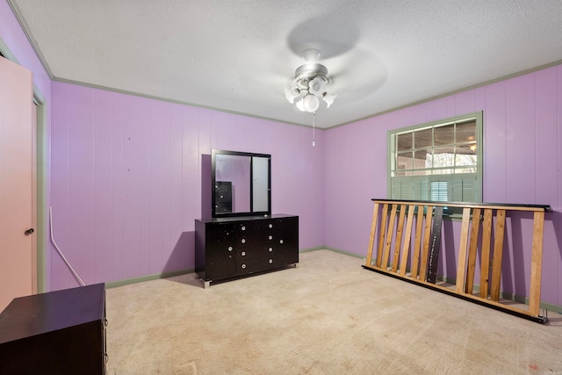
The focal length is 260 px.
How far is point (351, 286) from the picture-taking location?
10.5 ft

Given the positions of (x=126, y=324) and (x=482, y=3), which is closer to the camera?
(x=482, y=3)

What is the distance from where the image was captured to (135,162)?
3.36m

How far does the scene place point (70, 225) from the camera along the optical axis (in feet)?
9.76

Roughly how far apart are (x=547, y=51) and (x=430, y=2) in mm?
1527

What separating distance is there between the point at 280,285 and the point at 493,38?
10.6ft

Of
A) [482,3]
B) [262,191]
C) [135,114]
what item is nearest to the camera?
[482,3]

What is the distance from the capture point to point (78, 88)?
3.02m

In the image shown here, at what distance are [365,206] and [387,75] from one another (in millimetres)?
2239

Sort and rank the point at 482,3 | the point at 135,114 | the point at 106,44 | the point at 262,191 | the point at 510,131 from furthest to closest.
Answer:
the point at 262,191
the point at 135,114
the point at 510,131
the point at 106,44
the point at 482,3

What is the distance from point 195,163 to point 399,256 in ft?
10.9

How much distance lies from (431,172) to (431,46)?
183 cm

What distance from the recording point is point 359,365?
176 centimetres

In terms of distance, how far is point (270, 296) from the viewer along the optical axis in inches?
115

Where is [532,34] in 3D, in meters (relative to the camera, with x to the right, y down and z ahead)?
(2.03, -1.23, 2.06)

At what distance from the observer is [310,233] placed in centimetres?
504

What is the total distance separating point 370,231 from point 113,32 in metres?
4.11

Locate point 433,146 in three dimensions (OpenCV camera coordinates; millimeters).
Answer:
(2099, -569, 3527)

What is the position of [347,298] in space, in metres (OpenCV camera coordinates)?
(0.74, 1.23, 2.85)

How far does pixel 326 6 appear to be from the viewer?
5.79ft

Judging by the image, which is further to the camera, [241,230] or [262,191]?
[262,191]

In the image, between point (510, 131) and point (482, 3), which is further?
point (510, 131)

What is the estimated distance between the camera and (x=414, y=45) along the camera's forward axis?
7.33 feet
